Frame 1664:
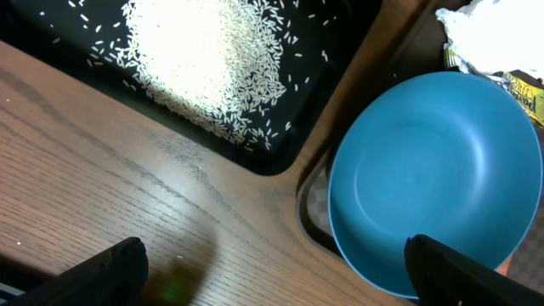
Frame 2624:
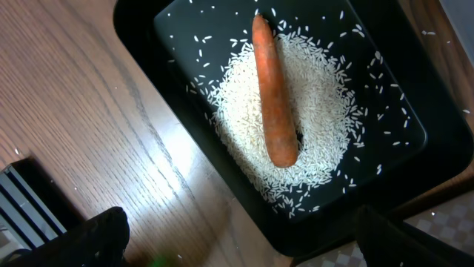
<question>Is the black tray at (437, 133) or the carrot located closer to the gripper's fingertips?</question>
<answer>carrot</answer>
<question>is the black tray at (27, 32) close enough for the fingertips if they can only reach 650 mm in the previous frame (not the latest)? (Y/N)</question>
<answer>Y</answer>
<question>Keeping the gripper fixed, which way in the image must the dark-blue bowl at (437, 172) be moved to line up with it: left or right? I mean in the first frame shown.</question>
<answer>left</answer>
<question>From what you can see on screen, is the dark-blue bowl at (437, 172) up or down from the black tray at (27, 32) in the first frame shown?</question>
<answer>down</answer>
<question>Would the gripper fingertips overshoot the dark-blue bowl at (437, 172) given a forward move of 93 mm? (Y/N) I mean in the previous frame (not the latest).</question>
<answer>N</answer>
